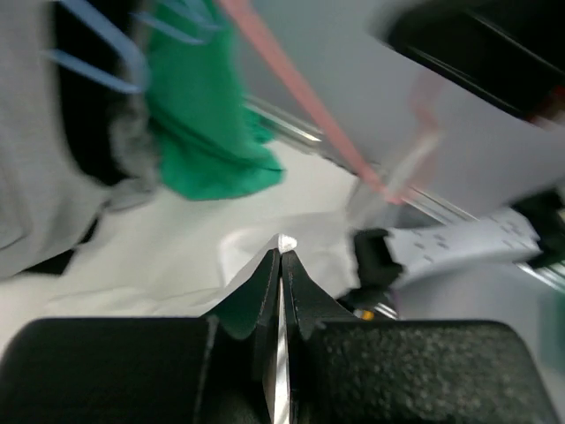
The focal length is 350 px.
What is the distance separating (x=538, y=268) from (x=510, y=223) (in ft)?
0.257

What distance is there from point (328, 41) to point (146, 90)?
0.303m

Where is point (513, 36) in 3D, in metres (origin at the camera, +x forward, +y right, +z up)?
(0.148, 0.099, 0.078)

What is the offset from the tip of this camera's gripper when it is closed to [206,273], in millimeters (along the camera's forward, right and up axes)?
(337, -109, -61)

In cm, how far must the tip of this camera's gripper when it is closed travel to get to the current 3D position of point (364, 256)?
27.1

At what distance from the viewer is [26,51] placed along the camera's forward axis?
0.715 ft

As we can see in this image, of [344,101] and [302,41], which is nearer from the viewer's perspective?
[302,41]

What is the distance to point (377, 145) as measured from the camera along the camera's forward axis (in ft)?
2.192

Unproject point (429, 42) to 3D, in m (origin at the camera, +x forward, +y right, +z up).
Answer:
(0.148, 0.062, 0.075)

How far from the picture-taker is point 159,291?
455 millimetres

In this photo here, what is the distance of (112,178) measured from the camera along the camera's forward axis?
0.484m

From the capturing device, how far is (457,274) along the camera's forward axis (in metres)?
0.607

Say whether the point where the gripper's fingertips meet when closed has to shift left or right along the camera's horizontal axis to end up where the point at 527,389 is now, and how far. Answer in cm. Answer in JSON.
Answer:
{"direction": "right", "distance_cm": 2.3}

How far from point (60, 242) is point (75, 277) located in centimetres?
5.2

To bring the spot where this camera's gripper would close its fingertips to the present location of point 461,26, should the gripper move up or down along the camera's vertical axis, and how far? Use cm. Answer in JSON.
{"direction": "up", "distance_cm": 9.8}

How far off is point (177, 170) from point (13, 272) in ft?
0.807

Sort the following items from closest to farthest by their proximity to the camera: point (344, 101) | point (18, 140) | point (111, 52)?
1. point (18, 140)
2. point (111, 52)
3. point (344, 101)

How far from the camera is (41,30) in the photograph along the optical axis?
200 mm

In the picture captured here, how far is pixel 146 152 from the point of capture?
49.8 cm

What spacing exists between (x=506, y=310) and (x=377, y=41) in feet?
1.643

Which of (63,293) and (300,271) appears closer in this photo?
(300,271)

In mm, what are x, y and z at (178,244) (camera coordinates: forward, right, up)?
(499, -153, -38)

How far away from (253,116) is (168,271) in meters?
0.330

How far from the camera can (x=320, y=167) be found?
662 millimetres

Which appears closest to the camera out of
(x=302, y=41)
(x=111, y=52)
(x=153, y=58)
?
(x=111, y=52)

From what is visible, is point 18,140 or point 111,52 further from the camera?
point 111,52

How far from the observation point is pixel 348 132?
67.1cm
